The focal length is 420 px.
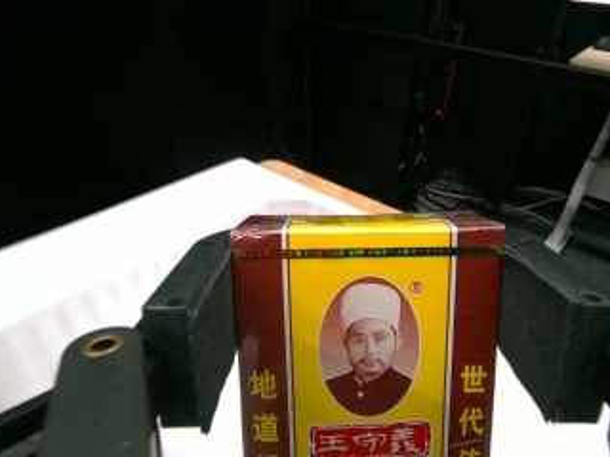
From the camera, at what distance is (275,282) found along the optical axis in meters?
0.087

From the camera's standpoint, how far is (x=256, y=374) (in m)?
0.088

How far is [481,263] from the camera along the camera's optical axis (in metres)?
0.085

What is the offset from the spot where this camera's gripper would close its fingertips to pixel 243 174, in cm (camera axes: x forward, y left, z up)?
(45.3, 9.8, 8.0)

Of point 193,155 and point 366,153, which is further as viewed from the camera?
point 366,153

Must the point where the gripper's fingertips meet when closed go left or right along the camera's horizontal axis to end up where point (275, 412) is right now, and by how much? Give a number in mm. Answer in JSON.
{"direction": "left", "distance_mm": 22}

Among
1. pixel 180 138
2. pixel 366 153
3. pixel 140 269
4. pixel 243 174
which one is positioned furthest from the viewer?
pixel 366 153

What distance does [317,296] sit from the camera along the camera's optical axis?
0.282 feet

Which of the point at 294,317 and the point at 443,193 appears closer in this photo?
the point at 294,317

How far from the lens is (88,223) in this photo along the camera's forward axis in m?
0.446

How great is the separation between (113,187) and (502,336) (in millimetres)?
1204

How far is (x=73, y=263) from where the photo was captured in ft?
1.297

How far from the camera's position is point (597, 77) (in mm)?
870

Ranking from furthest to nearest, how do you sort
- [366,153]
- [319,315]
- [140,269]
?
[366,153], [140,269], [319,315]

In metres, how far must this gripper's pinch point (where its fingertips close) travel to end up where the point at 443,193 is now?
1.995

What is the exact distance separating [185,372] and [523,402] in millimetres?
302

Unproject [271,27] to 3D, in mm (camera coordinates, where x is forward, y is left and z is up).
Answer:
(1322, 104, 640)

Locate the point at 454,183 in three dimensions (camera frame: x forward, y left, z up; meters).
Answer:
(2.074, -0.766, 0.229)

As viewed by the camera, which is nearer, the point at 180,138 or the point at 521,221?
the point at 180,138

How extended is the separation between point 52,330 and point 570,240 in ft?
6.309

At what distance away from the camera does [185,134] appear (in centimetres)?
128.5

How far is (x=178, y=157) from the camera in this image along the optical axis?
1289mm

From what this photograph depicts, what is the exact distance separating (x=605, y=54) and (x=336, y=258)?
4.596ft

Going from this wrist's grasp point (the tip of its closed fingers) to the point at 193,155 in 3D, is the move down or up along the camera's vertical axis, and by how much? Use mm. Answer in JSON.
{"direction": "up", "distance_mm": 240}

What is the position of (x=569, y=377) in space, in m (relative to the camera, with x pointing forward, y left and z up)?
(0.067, -0.044, -0.025)

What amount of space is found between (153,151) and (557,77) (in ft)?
3.492

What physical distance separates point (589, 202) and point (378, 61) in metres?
1.230
